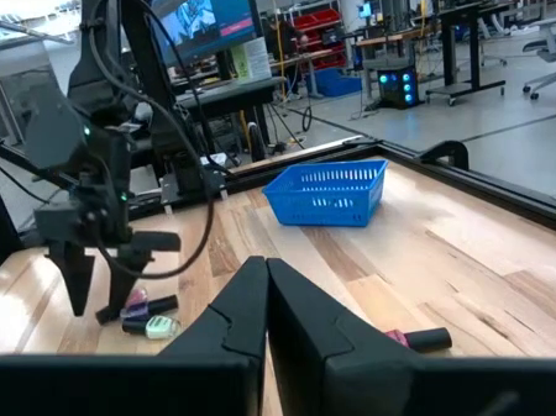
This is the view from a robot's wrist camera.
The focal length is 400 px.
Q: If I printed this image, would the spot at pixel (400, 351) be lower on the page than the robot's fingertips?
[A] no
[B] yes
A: B
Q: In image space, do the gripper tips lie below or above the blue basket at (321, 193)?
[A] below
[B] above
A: A
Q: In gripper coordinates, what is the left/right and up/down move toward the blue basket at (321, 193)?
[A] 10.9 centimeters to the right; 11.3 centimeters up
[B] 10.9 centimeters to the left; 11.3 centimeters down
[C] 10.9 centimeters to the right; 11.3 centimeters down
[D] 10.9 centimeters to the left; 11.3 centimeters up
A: C
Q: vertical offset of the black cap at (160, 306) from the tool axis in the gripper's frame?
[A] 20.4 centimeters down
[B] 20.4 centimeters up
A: A
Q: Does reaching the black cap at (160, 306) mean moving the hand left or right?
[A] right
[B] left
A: B
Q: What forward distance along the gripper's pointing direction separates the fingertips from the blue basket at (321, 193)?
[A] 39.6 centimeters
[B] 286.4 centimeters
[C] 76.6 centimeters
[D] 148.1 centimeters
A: A
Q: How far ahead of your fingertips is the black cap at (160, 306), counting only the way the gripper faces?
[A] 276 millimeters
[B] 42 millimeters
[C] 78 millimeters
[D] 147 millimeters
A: A
